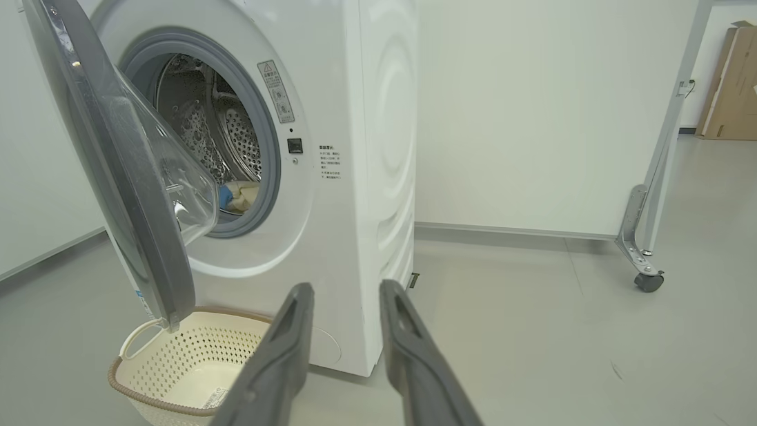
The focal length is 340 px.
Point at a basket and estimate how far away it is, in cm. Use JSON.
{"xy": [175, 377], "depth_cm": 71.6}
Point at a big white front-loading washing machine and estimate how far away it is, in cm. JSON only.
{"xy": [274, 81], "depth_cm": 45.8}
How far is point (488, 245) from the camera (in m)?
1.169
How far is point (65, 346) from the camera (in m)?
0.866
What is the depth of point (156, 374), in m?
0.675
